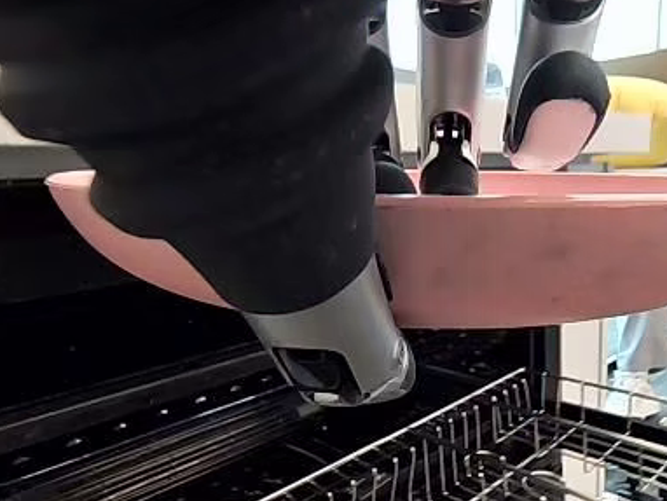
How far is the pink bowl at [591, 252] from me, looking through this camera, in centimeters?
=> ~8.9 centimeters
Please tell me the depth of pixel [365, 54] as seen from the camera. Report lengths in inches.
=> ~2.6 inches
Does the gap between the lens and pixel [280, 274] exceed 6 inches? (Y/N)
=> N
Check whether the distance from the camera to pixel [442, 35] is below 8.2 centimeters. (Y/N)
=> N
